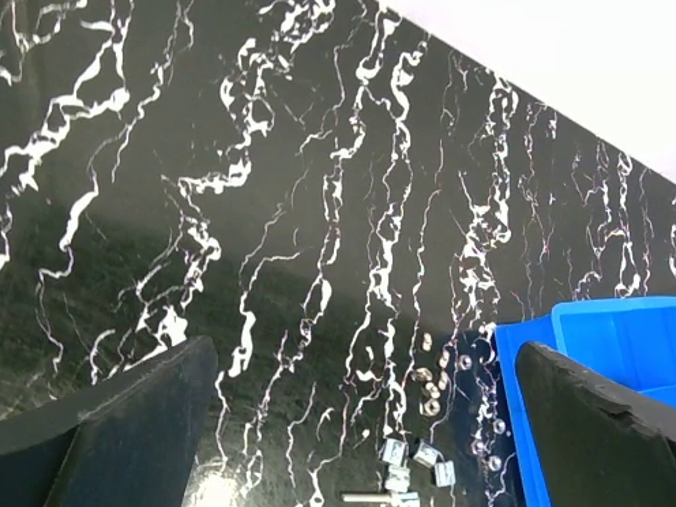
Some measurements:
Operator: depth from camera for the surface at column 375, row 56
Give it in millimeters.
Robot: 561mm
Operator: Has the surface at column 559, row 487 got more than 63mm of space between it and the camera? (yes/no)
Robot: yes
Operator: Do you think the surface at column 3, row 57 or the surface at column 529, row 18 is closer to the camera?
Robot: the surface at column 3, row 57
Operator: Tell me the distance from the viewpoint to the surface at column 357, row 0. Give it in millimeters.
Robot: 573mm
